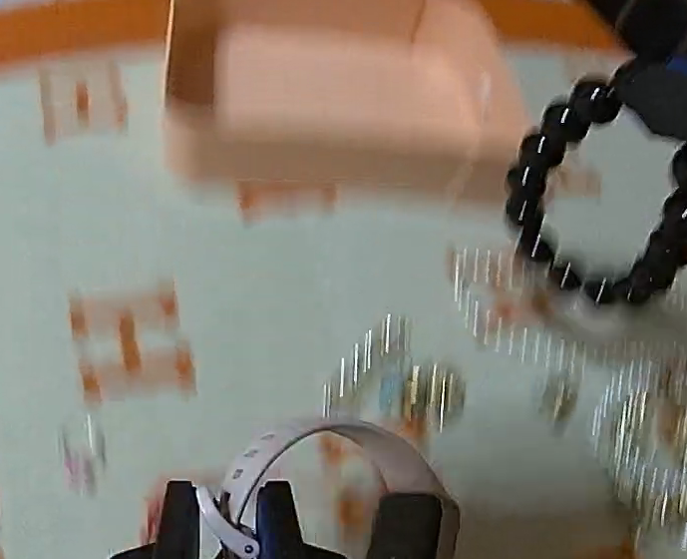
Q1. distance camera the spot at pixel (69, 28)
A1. Around 0.337 m.

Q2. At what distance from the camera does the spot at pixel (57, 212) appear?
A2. Approximately 0.266 m.

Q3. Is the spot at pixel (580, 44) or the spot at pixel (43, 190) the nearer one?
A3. That would be the spot at pixel (43, 190).

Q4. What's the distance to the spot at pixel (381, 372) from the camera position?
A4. That's 0.260 m.

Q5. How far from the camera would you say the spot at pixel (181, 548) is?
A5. Somewhere near 0.088 m.

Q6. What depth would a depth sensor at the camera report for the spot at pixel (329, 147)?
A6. Estimated at 0.271 m.

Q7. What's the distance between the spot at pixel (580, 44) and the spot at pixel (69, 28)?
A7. They're about 0.378 m apart.

